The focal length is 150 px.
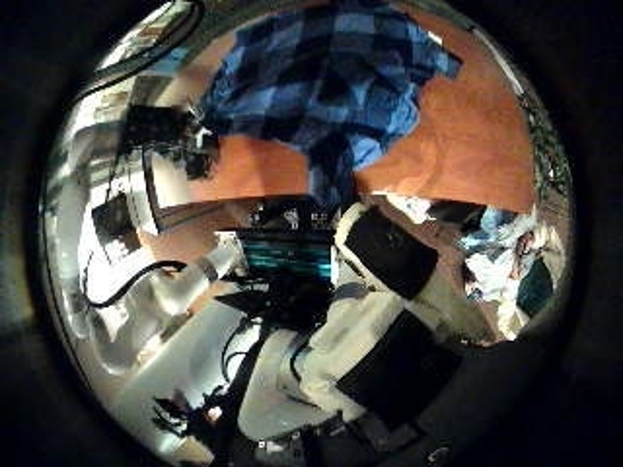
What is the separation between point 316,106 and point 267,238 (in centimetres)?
37.9

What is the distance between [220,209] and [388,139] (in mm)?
1671

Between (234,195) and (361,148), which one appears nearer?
(361,148)

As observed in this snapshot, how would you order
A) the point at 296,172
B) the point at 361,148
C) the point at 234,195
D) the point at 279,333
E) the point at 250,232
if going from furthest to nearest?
1. the point at 250,232
2. the point at 234,195
3. the point at 296,172
4. the point at 361,148
5. the point at 279,333

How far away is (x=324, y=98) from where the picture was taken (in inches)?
8.20

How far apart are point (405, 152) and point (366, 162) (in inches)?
3.01

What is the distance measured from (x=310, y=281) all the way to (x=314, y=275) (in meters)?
0.03

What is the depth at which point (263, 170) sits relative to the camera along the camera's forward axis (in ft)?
1.05

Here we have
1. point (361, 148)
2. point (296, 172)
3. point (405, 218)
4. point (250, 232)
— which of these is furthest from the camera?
point (405, 218)

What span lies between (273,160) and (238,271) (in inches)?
18.12

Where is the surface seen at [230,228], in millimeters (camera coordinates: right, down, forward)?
(-290, -4, 526)

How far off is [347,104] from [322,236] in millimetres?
308

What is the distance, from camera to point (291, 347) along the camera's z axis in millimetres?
161

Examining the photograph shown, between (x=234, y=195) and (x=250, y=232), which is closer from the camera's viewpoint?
(x=234, y=195)

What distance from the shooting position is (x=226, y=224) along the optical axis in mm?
1521

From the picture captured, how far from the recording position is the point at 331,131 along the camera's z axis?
0.24 meters

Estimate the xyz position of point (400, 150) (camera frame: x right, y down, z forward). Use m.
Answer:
(0.168, -0.142, 0.215)

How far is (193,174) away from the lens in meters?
0.28

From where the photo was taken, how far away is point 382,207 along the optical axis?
3.038 feet

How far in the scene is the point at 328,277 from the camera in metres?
0.44

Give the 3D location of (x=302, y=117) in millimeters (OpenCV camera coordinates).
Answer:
(-7, -215, 239)

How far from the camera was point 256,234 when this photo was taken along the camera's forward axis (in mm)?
471

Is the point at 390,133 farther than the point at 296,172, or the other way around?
the point at 296,172
